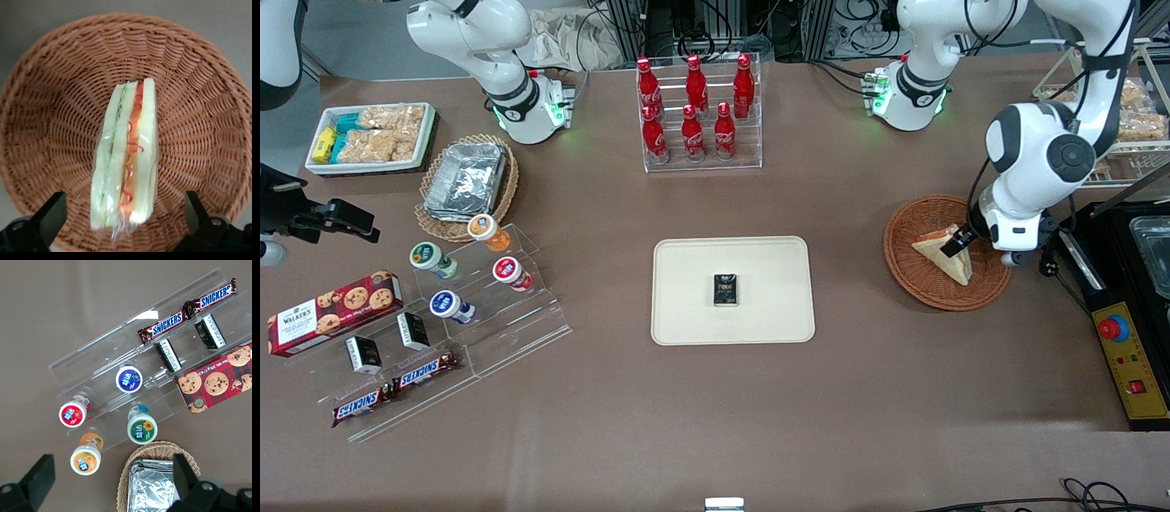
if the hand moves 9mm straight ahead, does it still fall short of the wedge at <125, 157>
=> yes
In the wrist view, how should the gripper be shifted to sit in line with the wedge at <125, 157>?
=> Move 11mm left and 24mm up.
